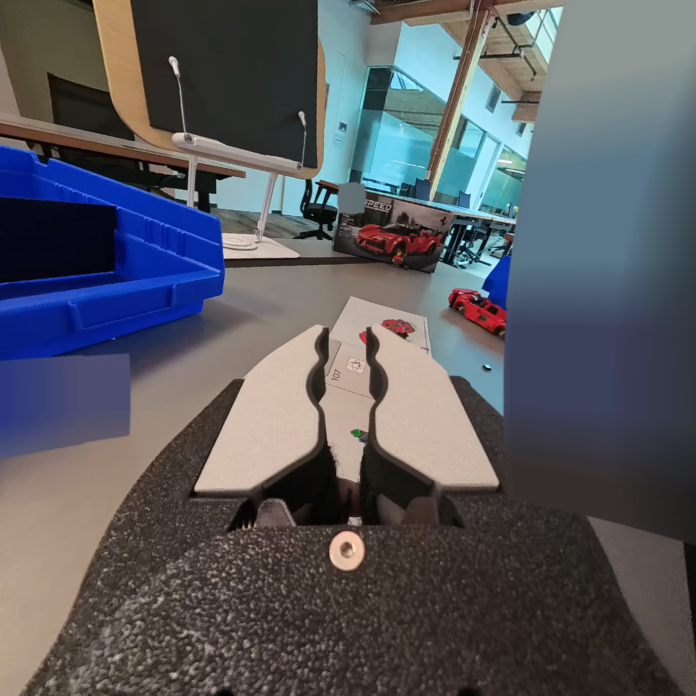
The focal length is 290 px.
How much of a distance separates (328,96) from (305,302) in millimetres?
5723

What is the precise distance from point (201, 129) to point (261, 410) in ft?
1.71

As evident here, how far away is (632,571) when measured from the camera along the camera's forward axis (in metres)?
0.17

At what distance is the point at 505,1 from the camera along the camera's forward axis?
336.8 cm

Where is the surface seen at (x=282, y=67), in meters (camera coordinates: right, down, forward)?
(-0.109, -0.469, 0.488)

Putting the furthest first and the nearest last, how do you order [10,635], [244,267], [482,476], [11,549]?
[244,267]
[11,549]
[10,635]
[482,476]

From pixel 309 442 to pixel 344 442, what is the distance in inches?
5.58

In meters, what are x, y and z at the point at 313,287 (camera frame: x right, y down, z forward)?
(-0.056, -0.099, 0.477)

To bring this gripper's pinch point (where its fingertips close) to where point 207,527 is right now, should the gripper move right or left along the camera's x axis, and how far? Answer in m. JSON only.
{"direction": "left", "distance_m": 0.027}

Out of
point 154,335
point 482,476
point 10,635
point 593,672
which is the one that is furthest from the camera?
point 154,335

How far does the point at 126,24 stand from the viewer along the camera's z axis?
13.87 inches

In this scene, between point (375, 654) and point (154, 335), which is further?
point (154, 335)

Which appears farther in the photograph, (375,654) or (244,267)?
(244,267)

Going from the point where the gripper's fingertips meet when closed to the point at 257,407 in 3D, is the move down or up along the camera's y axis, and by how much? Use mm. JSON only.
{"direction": "down", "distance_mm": 26}

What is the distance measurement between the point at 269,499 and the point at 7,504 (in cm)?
16.8

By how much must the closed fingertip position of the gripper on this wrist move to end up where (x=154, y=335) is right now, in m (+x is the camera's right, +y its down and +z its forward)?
(-0.182, -0.003, 0.131)

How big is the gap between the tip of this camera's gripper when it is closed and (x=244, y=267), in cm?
40.3

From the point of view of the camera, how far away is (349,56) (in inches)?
177.52

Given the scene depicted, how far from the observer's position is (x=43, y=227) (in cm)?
27.6

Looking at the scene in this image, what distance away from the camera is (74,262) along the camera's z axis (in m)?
0.31

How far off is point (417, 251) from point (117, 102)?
1.922ft

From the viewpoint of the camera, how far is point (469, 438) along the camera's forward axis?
0.07 meters

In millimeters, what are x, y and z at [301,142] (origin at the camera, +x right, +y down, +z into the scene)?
(-86, -384, 545)

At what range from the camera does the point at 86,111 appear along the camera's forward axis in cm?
212.6

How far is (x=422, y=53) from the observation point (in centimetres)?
465.1

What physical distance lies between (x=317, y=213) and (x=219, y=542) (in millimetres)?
3553

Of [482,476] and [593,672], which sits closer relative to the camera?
[593,672]
